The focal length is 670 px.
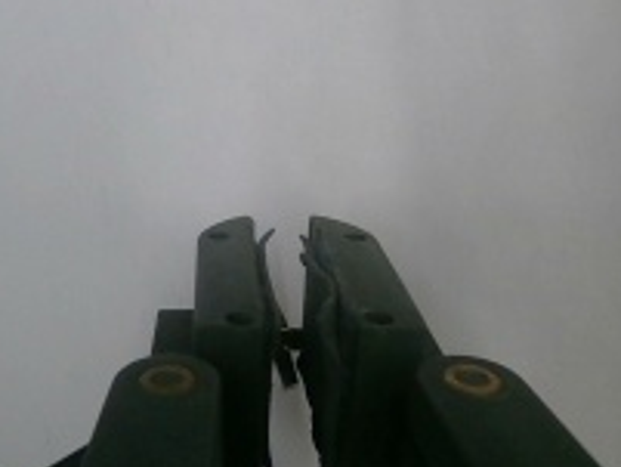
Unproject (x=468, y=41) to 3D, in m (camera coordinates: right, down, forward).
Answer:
(0.023, -0.028, 0.104)

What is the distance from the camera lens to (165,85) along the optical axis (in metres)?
0.110

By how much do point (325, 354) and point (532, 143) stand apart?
44 mm

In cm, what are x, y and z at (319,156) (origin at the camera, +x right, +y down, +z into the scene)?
(0.1, -1.2, 10.6)

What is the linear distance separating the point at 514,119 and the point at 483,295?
0.026 m

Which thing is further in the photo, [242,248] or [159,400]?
[242,248]

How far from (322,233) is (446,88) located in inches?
1.18

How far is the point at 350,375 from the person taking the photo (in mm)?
83

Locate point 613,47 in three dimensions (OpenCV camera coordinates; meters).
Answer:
(0.043, -0.026, 0.103)

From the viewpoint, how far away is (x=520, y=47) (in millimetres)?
103

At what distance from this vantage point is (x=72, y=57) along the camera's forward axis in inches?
4.30

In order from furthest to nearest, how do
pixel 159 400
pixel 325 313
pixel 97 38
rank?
pixel 97 38 → pixel 325 313 → pixel 159 400

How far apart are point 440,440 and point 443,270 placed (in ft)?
0.126

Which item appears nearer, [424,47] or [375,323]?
[375,323]

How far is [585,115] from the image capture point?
10.3 cm

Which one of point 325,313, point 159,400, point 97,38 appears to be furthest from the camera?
point 97,38

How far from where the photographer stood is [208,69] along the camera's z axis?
4.33 inches

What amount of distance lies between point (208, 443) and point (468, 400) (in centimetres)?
2.8

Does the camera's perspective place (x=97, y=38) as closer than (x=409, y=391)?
No

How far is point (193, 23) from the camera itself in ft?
0.362

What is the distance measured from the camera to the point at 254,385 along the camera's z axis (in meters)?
0.081

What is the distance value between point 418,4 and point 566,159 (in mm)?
32

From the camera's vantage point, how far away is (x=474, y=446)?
0.066 metres
